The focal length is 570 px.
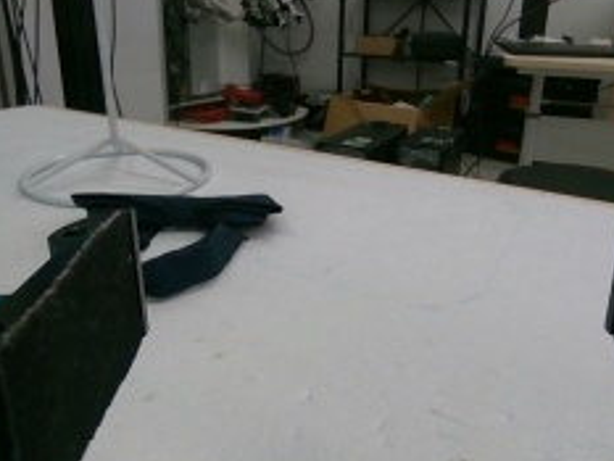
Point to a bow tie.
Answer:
(183,219)

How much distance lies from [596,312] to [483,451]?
116 mm

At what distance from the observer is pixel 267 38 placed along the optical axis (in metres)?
3.63

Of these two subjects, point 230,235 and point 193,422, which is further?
point 230,235

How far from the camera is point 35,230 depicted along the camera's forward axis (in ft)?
1.12

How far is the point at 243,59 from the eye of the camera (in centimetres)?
329.2

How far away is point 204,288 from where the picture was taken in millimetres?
279

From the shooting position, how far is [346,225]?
355 mm

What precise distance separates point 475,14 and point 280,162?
2.86 metres

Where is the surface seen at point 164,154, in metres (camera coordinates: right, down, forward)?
(-0.123, -0.067, 0.497)

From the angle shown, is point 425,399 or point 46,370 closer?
point 46,370

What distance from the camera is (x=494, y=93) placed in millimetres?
2722

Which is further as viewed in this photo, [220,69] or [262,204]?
[220,69]

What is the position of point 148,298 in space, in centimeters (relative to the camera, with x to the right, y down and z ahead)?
(-7.3, 3.2, 26.8)

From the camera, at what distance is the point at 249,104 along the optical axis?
309.8 centimetres

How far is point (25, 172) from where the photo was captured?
17.10 inches

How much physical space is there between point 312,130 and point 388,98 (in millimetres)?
675

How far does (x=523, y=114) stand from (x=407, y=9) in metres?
1.00
